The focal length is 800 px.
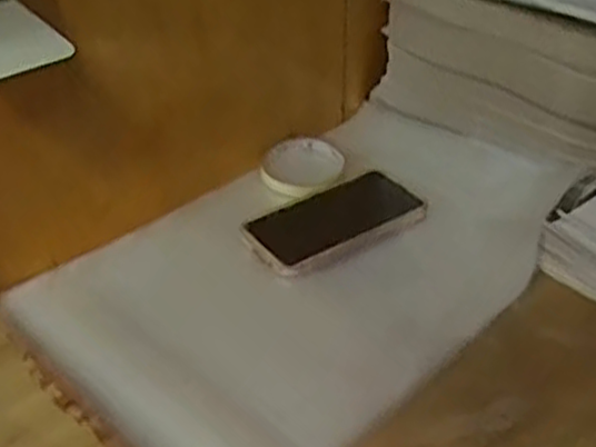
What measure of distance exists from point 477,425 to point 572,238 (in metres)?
0.19

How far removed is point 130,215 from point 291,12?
23.6 cm

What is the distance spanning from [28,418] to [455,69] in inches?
19.19

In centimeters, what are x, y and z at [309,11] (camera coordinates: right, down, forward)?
(1.1, -19.9, 75.4)

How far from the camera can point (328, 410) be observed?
21.54 inches

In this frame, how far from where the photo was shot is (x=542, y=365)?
0.58m

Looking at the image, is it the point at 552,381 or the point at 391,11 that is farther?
the point at 391,11

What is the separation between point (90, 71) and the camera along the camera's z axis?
2.006ft

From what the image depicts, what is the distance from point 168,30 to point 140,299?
0.21 m

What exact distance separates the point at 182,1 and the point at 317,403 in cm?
33.4

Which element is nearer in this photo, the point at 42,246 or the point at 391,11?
the point at 42,246

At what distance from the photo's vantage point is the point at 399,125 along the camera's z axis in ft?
2.62

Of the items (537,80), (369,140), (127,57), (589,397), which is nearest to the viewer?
(589,397)

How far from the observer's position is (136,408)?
54.3cm

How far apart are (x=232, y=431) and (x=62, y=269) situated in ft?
0.72

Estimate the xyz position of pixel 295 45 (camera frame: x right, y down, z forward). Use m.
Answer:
(-0.003, -0.168, 0.756)

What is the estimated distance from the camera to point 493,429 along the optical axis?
53.4cm

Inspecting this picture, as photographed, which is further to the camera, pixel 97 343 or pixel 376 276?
pixel 376 276

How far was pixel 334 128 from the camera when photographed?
0.83 meters

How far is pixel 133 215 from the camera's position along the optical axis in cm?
70.1

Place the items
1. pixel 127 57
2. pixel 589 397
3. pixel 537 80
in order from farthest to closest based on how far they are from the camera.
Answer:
pixel 537 80 → pixel 127 57 → pixel 589 397

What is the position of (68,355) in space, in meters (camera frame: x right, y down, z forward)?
(-0.164, 0.094, 0.584)

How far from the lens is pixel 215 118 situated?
0.72 metres
